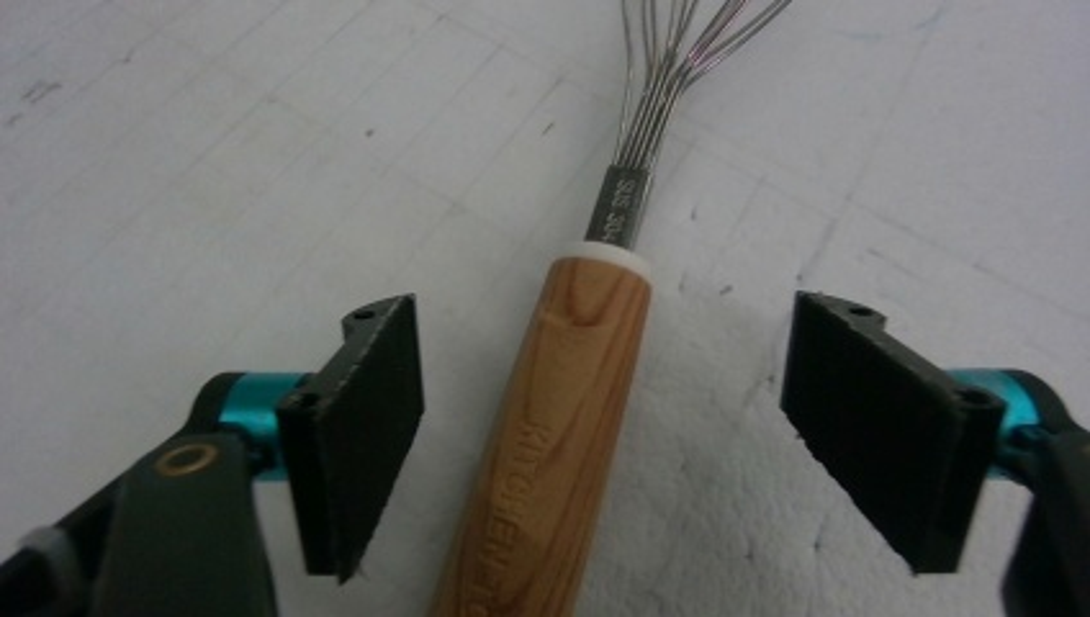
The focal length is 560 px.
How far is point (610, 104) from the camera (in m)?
0.143
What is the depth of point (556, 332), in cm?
10.1
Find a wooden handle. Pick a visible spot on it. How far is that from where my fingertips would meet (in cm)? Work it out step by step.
Where the fingertips would meet: pixel (588, 340), depth: about 11.2 cm
Wooden handle: pixel (515, 559), depth: about 8.8 cm
Forward = object depth - fingertip depth = 8.8 - 11.2 = -2.4 cm
Right of the fingertips: about -1.3 cm
Down from the fingertips: about 3.3 cm
Distance = sqrt(forward^2 + right^2 + down^2) = sqrt((-2.4)^2 + (-1.3)^2 + 3.3^2) = 4.3 cm
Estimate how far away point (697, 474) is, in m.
0.109
